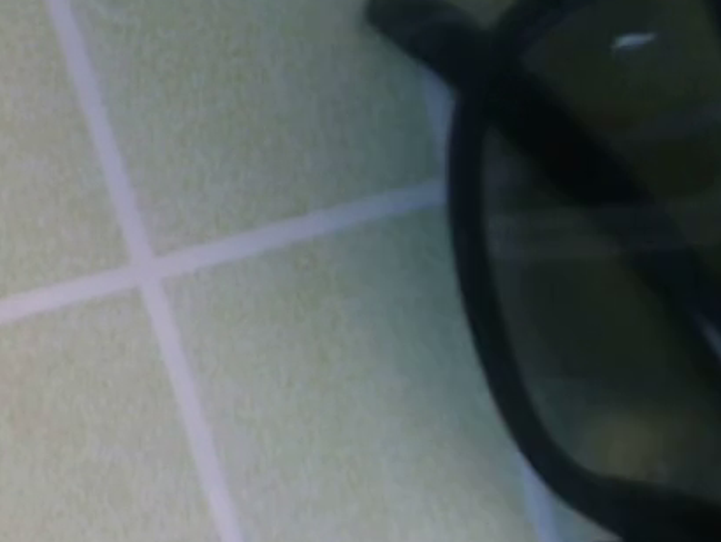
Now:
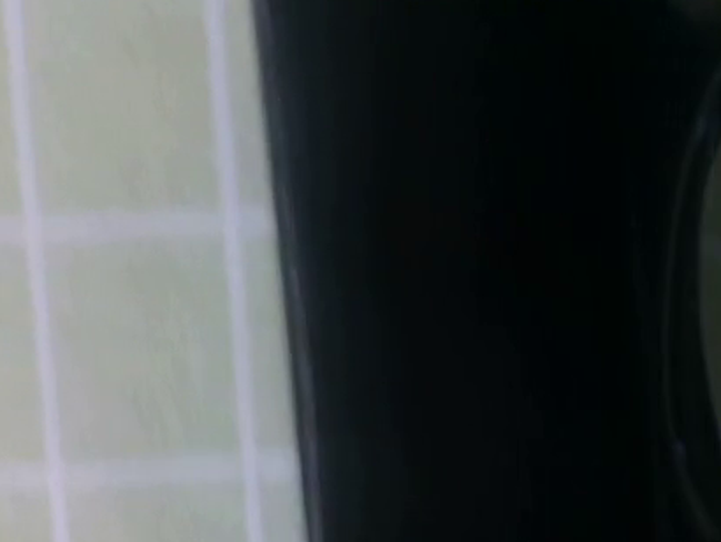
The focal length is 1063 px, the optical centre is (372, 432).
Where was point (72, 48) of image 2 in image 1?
out of view
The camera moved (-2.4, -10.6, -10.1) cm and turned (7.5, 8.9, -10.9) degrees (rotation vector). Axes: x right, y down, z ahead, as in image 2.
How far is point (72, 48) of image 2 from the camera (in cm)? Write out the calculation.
Same point in image 1: out of view, so can't triangulate
Depth by eye ≈ 22.3 cm
